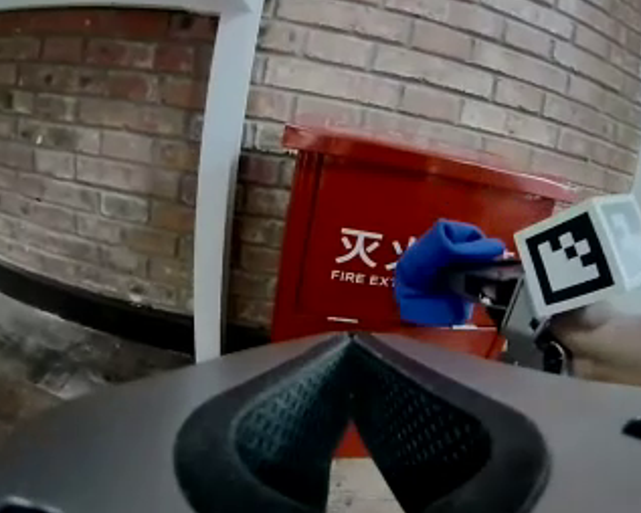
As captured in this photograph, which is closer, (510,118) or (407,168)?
(407,168)

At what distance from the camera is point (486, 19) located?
40.4cm

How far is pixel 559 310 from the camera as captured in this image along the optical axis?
17.7cm

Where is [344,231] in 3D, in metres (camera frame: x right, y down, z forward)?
(0.026, -0.027, 0.330)

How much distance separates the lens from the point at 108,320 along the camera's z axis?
0.644 meters

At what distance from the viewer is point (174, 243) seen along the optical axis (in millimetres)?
583

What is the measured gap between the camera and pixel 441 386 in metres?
0.077

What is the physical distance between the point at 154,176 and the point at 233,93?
0.789 feet

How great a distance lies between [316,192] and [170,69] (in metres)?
0.389

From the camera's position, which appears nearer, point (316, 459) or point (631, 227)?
point (316, 459)

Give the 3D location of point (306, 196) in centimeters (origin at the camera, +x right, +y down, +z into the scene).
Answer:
(-1.5, -6.2, 31.5)

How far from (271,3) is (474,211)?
46.7cm

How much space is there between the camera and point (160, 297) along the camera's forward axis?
0.636 m

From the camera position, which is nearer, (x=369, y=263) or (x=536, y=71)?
(x=369, y=263)

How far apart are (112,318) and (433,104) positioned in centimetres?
80.8

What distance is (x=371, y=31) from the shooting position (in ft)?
1.385

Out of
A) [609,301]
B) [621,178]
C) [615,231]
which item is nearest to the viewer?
[615,231]

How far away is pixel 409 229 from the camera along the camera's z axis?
1.072ft

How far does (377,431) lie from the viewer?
0.103 metres

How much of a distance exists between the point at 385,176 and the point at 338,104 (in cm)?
25.3

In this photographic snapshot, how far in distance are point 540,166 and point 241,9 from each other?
636mm

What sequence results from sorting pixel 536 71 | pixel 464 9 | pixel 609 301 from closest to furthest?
pixel 609 301 → pixel 464 9 → pixel 536 71

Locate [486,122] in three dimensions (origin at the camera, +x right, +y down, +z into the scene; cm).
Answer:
(31.5, -24.5, 48.8)
